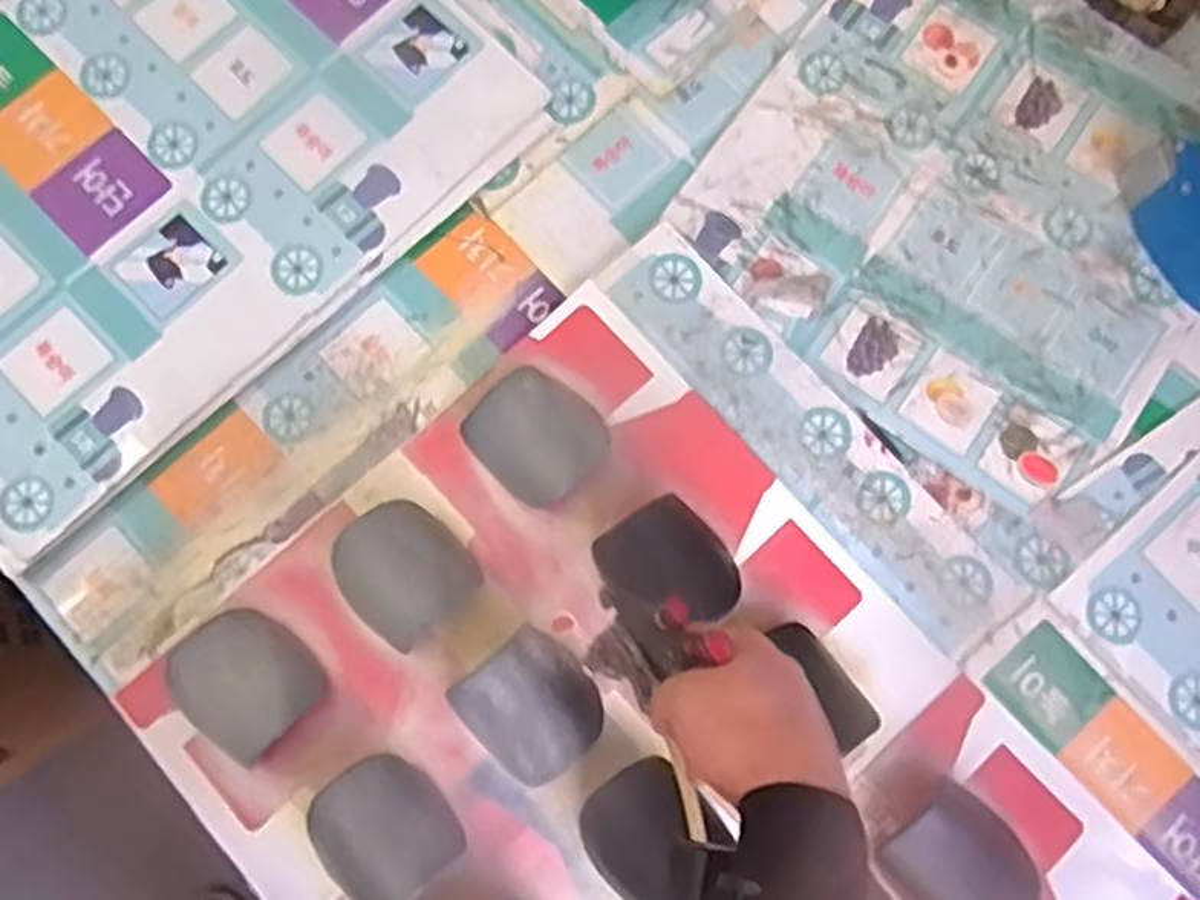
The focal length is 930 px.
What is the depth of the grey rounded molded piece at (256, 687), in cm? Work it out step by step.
Edge pixels: (196, 628), (290, 729)
Physical size ≈ 9.5 cm
Size in pixels = √((290 − 196)² + (729 − 628)²) = 138 px
Distance from the camera = focal length × physical size / size in pixels = 930 × 9.5 / 138 = 64.0 cm
